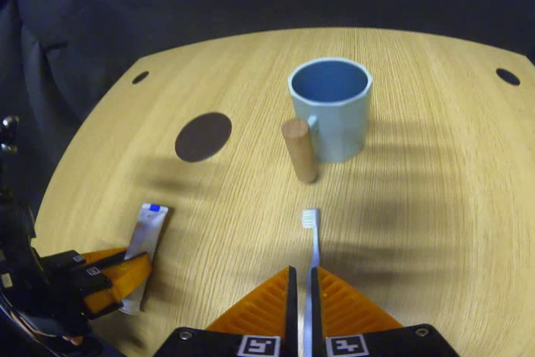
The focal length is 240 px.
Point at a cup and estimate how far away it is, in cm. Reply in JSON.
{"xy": [331, 108], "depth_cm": 19.7}
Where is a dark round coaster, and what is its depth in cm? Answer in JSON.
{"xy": [203, 136], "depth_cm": 32.6}
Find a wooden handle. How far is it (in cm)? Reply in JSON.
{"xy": [300, 150], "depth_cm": 19.6}
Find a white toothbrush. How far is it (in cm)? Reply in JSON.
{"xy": [312, 220], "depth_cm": 23.5}
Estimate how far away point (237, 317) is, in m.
0.09
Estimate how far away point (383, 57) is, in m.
0.36
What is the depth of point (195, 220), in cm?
25.8
